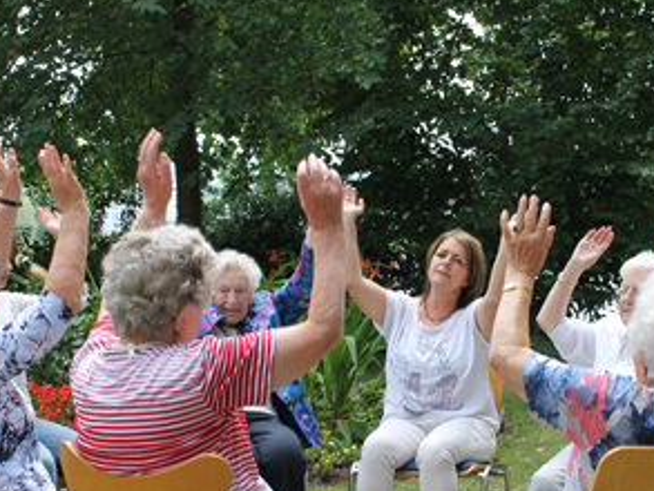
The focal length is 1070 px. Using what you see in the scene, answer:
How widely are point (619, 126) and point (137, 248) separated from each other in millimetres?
9399

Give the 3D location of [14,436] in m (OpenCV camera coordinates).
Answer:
(-0.92, 0.56, 3.14)

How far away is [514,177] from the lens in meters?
11.1

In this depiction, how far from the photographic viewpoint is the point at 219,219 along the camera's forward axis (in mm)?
12826

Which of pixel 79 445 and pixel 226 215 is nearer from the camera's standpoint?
pixel 79 445

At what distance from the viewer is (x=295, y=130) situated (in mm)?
9911

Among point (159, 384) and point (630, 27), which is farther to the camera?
point (630, 27)

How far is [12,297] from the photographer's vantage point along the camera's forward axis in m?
4.19

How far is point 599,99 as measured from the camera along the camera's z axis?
38.0 feet

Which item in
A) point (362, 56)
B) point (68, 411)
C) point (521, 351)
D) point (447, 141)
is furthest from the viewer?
point (447, 141)

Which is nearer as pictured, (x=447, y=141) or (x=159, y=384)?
(x=159, y=384)

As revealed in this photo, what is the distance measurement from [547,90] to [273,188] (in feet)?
10.8

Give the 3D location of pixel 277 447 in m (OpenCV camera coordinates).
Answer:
(-0.19, 0.76, 3.98)

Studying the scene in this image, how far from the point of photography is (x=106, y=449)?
8.05 ft

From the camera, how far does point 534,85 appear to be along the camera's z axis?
1202cm

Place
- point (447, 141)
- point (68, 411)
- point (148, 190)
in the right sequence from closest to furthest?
point (148, 190) < point (68, 411) < point (447, 141)

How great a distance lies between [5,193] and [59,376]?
4.17 meters

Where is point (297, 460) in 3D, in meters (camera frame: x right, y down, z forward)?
(-0.11, 0.82, 4.00)

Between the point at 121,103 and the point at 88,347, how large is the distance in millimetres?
8265

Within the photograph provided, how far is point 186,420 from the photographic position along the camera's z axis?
237 centimetres

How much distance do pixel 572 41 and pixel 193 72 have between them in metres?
4.41

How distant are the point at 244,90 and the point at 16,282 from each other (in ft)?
9.32

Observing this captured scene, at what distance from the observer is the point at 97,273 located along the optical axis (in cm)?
1058
